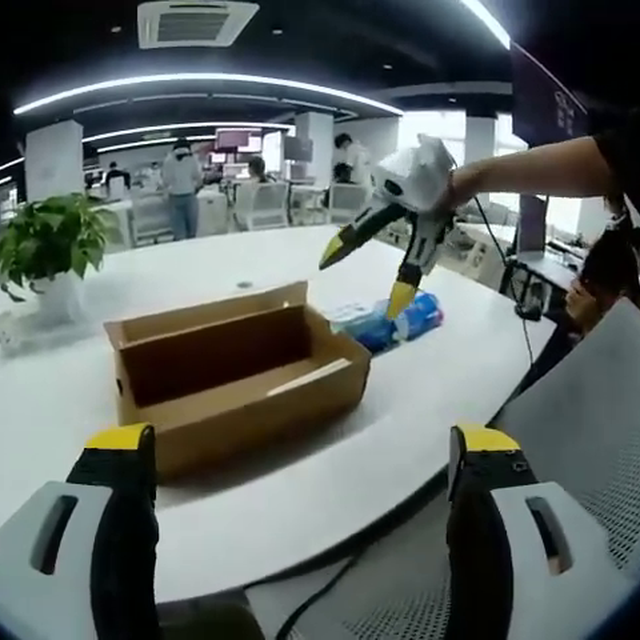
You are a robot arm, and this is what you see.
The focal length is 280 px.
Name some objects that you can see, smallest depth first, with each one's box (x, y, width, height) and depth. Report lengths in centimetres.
1. brown cardboard box: [105, 283, 266, 198]; 40.2 cm
2. blue plastic package: [331, 291, 112, 64]; 45.7 cm
3. white office chair: [131, 195, 42, 52]; 285.9 cm
4. white office chair: [235, 183, 54, 48]; 286.9 cm
5. computer monitor: [215, 128, 37, 23]; 303.4 cm
6. white office chair: [327, 184, 42, 43]; 308.3 cm
7. computer monitor: [237, 133, 26, 20]; 321.6 cm
8. computer monitor: [223, 164, 25, 15]; 329.8 cm
9. computer monitor: [284, 136, 29, 27]; 360.7 cm
10. white office chair: [107, 176, 21, 25]; 425.8 cm

